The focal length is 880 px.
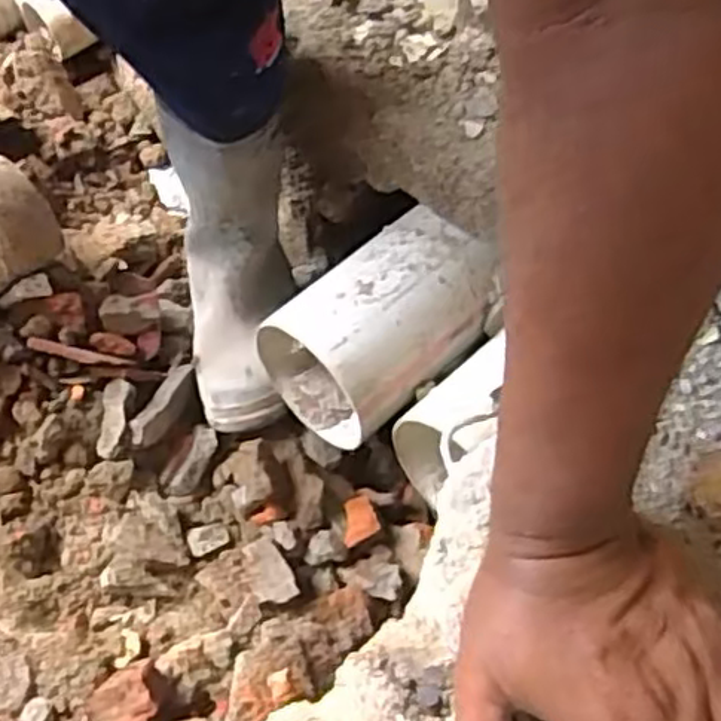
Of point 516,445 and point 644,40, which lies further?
point 516,445

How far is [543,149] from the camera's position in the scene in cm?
26.3

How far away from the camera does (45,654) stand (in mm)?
724

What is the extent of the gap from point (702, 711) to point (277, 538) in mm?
510

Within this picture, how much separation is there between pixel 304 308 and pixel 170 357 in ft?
0.709

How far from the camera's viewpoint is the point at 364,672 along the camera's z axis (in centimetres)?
42.0

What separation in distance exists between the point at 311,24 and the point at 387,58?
88 mm

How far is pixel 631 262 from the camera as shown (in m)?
0.271

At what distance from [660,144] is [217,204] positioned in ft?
2.084

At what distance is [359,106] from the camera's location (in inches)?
31.10

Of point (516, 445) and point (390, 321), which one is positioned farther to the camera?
point (390, 321)

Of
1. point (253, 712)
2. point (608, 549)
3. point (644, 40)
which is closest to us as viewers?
point (644, 40)

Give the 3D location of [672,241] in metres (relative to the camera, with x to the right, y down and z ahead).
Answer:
(0.091, -0.035, 0.263)

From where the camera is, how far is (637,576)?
36.1cm

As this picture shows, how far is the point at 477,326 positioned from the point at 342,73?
0.860 ft

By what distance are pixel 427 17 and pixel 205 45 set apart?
248 mm

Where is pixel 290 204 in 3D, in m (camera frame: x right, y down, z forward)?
(-0.080, -0.179, 0.998)

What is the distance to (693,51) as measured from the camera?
0.726 feet

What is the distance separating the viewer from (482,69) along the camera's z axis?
75.8 cm

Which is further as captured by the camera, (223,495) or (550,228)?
(223,495)

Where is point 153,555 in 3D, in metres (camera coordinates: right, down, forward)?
(-0.183, 0.172, 0.776)

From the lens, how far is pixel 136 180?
113.0 centimetres

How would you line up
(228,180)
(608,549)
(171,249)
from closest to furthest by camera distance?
(608,549)
(228,180)
(171,249)
